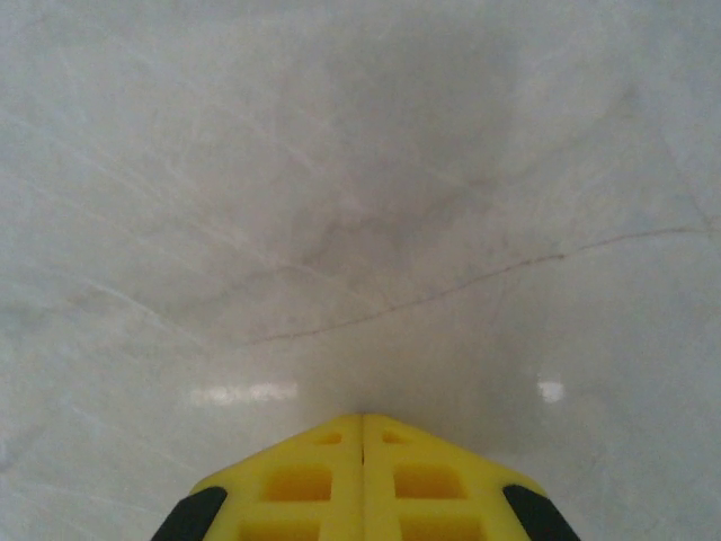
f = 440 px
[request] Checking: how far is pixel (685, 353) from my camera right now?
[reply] Roughly 3.1 inches
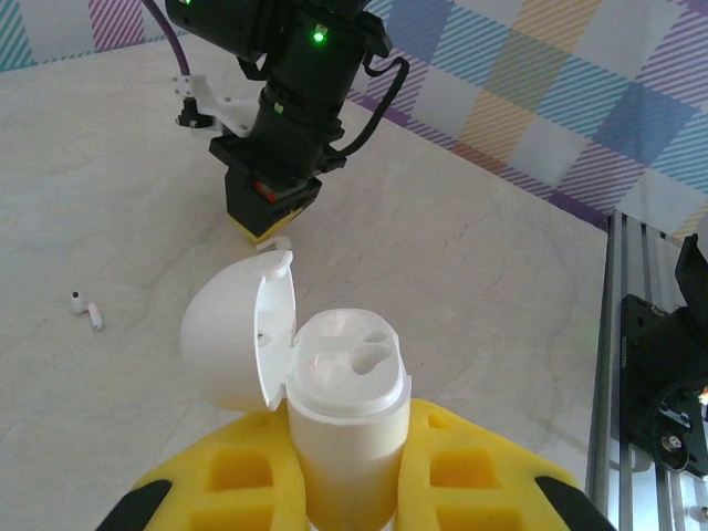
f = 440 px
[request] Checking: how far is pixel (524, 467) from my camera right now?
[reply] Roughly 2.5 inches
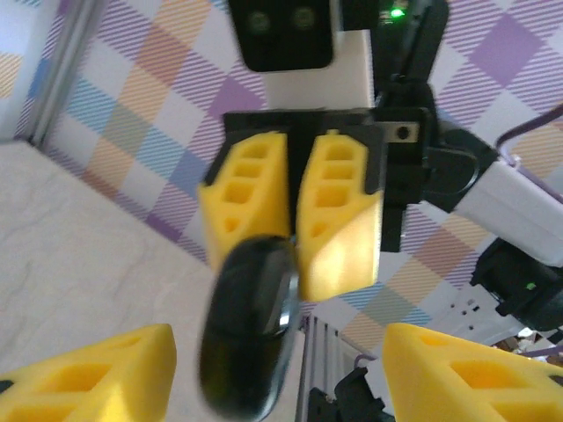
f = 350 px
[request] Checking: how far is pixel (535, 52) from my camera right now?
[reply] Roughly 23.3 inches
